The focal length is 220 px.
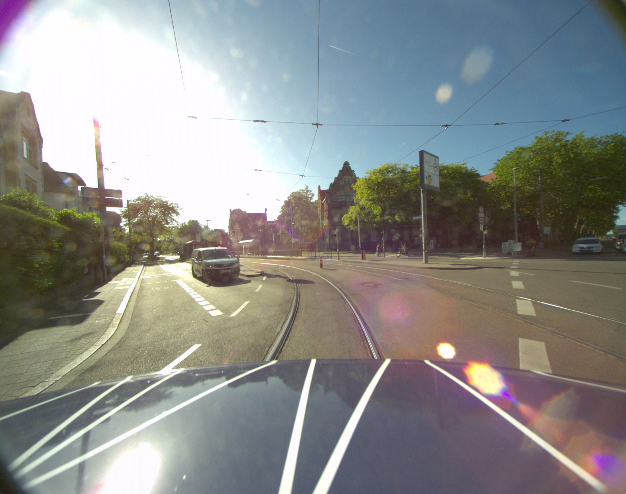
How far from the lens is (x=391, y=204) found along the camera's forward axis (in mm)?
28216

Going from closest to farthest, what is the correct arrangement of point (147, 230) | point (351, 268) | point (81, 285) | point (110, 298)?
1. point (110, 298)
2. point (81, 285)
3. point (351, 268)
4. point (147, 230)

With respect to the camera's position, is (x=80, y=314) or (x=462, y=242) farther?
(x=462, y=242)

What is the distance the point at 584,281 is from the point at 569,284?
1.21m

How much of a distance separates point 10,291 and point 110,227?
10144 millimetres

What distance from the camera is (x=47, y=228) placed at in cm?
660

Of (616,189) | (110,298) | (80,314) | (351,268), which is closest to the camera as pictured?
(80,314)

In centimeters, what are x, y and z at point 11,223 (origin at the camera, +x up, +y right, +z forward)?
(53, -622, 451)

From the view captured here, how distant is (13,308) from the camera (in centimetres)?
450

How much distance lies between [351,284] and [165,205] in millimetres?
63638

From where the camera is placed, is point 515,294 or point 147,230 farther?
point 147,230

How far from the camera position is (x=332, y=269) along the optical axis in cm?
1635

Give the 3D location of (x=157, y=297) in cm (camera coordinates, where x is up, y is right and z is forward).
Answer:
(-189, -614, 864)

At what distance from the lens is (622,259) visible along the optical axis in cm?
1647

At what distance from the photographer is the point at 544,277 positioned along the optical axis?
31.3 feet

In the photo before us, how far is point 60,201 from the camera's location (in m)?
24.1

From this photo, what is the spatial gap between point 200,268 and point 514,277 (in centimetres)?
1491

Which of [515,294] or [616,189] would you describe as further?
[616,189]

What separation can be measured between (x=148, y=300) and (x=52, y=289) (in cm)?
250

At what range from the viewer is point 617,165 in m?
31.3

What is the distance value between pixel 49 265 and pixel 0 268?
2.19 meters

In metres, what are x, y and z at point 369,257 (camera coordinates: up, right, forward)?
(-1.02, 7.53, 29.89)

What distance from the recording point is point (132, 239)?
31.2m
